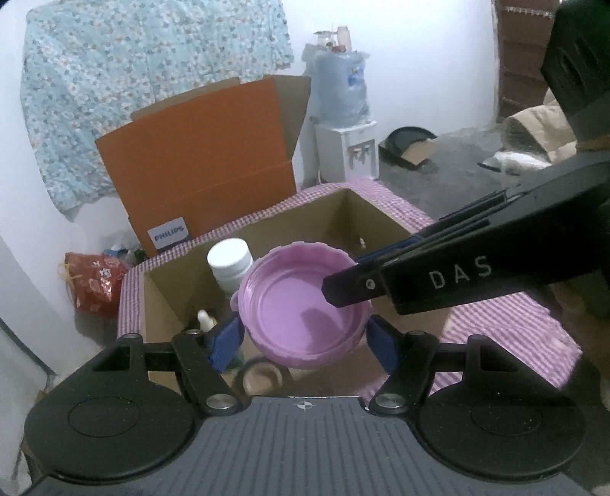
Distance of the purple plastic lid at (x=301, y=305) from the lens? 14.8 centimetres.
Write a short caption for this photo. A black robotic gripper holds a round purple plastic item above an open cardboard box.
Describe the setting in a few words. a room with white walls and a grey floor
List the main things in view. gripper, purple round item, cardboard box, white bottle, checked cloth, water dispenser, red bag, floral curtain
